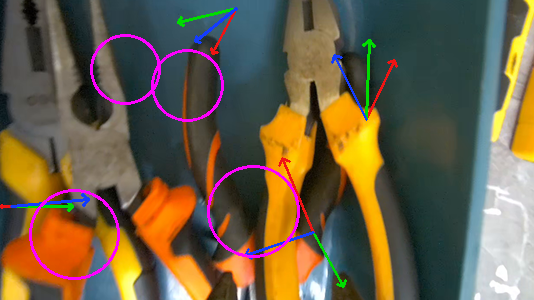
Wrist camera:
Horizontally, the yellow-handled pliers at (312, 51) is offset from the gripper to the right.
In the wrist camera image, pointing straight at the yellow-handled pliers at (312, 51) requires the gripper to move up.
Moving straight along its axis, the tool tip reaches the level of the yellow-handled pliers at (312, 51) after 2.0in.
